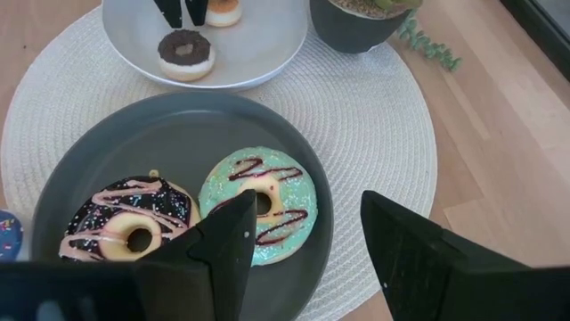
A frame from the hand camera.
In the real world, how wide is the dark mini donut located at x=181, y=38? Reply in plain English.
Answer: Around 45 mm, I'd say.
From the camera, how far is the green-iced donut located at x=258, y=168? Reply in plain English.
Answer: I'd estimate 204 mm.
